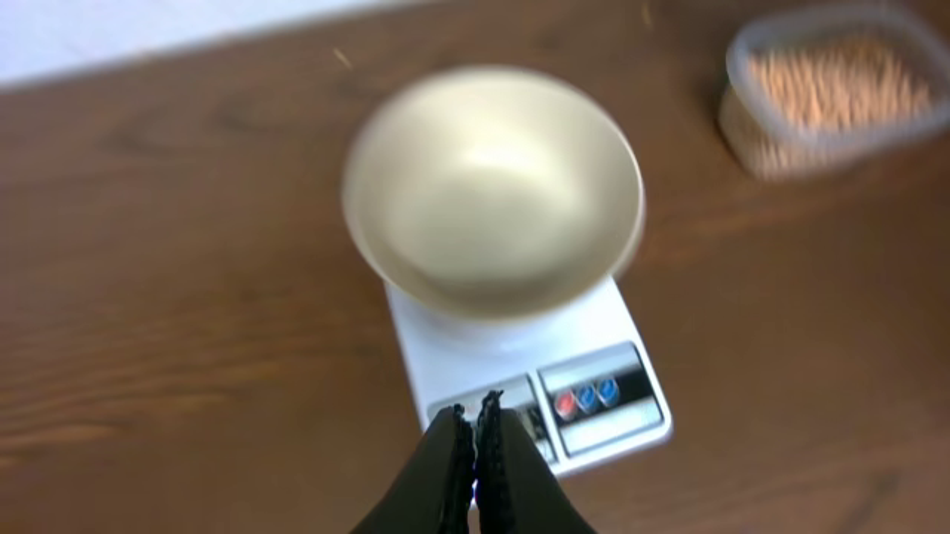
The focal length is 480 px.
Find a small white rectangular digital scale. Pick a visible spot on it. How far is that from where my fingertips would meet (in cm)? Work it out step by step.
Where the fingertips would meet: pixel (474, 438), depth ≈ 9.5 cm
Small white rectangular digital scale: pixel (566, 361), depth ≈ 31.3 cm
Ahead = object depth - fingertip depth = 31.3 - 9.5 = 21.8 cm
Right of the fingertips ≈ 5.7 cm
Down from the fingertips ≈ 2.7 cm
Total distance = √(ahead² + right² + down²) = √(21.8² + 5.7² + 2.7²) = 22.7 cm
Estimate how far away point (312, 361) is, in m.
0.34
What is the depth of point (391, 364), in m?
0.33
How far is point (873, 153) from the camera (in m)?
0.41
